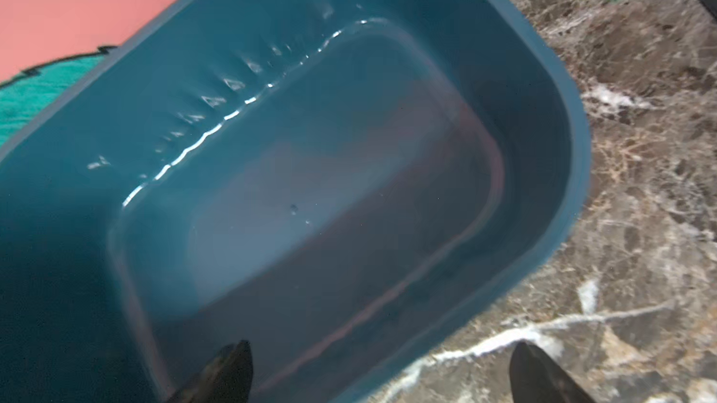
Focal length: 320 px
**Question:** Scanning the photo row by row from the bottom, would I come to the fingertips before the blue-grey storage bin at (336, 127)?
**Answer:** Yes

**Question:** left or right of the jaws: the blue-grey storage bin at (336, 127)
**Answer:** Left

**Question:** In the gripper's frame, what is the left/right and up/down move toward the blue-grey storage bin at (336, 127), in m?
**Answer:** Left 0.027m, then up 0.026m

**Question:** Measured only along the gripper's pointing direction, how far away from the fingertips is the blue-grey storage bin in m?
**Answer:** Approximately 0.122m

